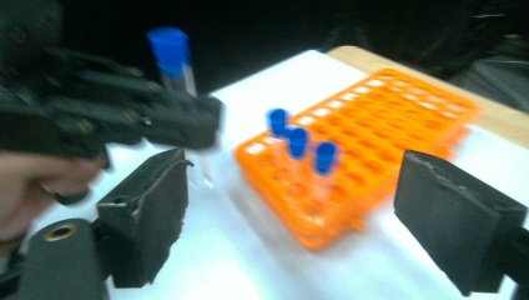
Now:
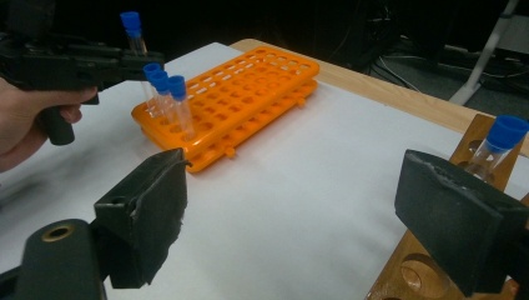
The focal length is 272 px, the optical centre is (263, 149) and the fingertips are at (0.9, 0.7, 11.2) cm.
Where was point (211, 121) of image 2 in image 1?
[341, 185]
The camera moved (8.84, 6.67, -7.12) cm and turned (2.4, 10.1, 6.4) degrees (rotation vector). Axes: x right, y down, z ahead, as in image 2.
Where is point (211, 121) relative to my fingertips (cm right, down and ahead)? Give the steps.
Match in image 1: (341, 185)
Lens distortion: small
Without the rotation = (341, 185) rotated by (-2.4, -10.1, -6.4) degrees = (295, 189)
Shift in x = 295 - 211 = 84 px
Pixels from centre = 295 - 263 = 32 px
Depth = (focal length × move right - pixels from centre × move ahead) / shift = (272 × 8.84 - 32 × (-7.12)) / 84 = (2404.48 - (-227.84)) / 84 = 2632.32 / 84 = 31.3 cm
Right of the camera = (x - centre x) × depth / focal length = (211 - 263) × 31.3 / 272 = -6.0 cm
Down from the camera = (y - centre y) × depth / focal length = (121 - 149) × 31.3 / 272 = -3.2 cm
From the fingertips = (right, down, depth) - fingertips = (-6.0, -3.2, 31.3) - (0.9, 0.7, 11.2) = (-6.9, -3.9, 20.1) cm
Would the fingertips close on that exact spot? no
